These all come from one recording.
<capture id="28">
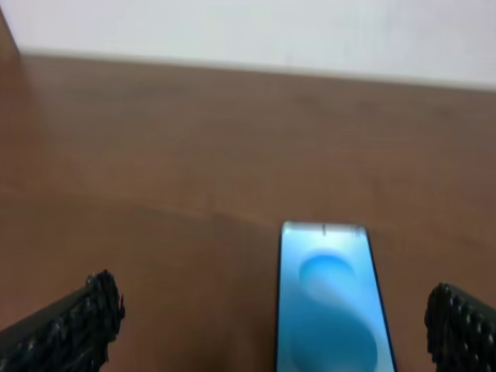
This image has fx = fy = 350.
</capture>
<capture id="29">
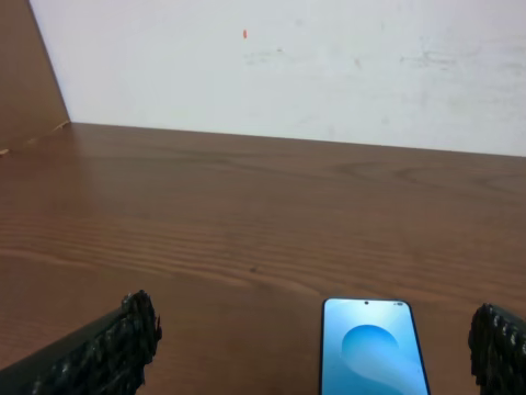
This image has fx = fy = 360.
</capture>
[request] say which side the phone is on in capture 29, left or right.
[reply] right
